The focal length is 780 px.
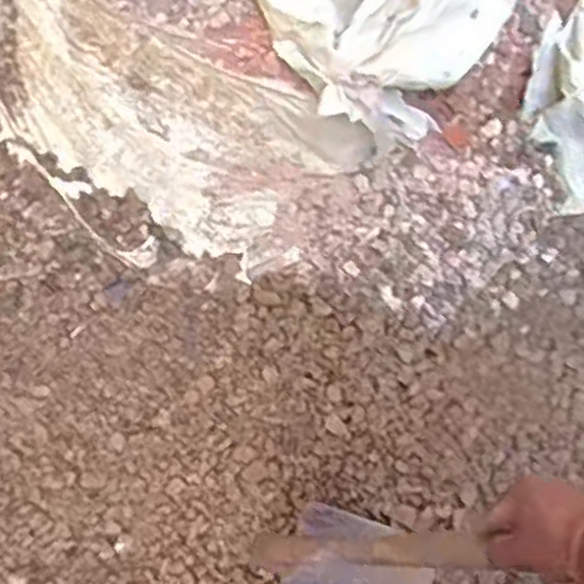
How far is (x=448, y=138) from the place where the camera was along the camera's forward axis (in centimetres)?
138.9

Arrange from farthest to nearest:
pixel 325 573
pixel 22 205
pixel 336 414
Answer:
pixel 22 205
pixel 336 414
pixel 325 573

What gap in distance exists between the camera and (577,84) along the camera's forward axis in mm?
1327

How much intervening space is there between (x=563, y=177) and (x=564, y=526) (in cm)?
92.5

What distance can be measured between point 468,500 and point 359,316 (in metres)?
0.366

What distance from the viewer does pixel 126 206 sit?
1437mm

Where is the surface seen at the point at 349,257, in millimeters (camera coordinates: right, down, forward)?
(107, -66, 1457)

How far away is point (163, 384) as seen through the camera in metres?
1.435

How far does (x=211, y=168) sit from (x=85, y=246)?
29.1 centimetres

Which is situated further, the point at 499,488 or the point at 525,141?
the point at 525,141

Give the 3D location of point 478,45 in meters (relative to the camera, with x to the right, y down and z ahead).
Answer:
(0.326, -0.432, 1.328)

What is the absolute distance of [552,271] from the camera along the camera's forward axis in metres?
1.393

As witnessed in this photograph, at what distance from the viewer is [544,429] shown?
130.2cm

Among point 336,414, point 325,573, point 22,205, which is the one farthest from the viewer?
point 22,205

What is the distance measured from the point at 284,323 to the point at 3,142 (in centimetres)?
64.0

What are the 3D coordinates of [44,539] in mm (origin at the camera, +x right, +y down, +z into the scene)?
(-412, 410, 1326)

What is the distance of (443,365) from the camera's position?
1.395 meters

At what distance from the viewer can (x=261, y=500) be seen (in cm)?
133.9

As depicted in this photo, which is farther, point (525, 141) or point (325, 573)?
point (525, 141)

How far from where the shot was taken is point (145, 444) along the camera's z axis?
140.6 cm

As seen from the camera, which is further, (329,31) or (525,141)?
(525,141)

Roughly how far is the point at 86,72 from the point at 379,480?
33.65 inches

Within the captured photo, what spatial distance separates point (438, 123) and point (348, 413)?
0.550 metres
